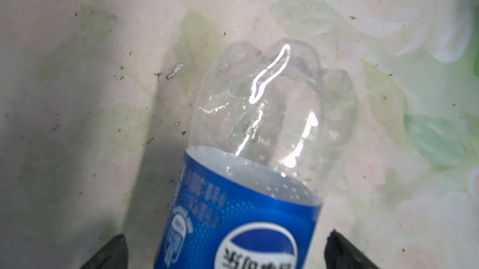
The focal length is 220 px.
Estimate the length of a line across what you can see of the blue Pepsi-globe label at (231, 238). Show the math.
Physical span ≈ 4.5 cm
Edge pixels: (167, 221), (304, 259)
Apparent span = √((304 − 167)² + (259 − 221)²) = 142 px
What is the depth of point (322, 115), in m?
0.133
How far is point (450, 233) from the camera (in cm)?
13.6
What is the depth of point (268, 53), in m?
0.132
